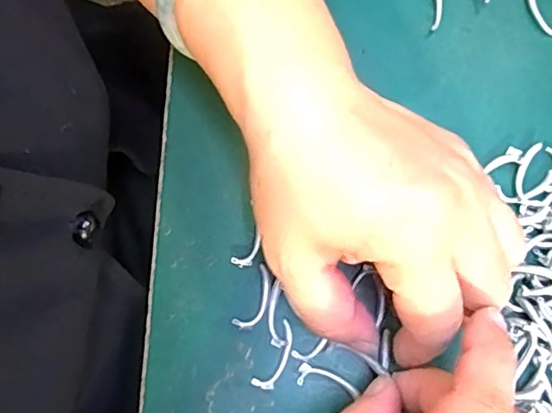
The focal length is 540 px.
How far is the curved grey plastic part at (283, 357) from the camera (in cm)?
22.8
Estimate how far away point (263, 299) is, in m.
0.230
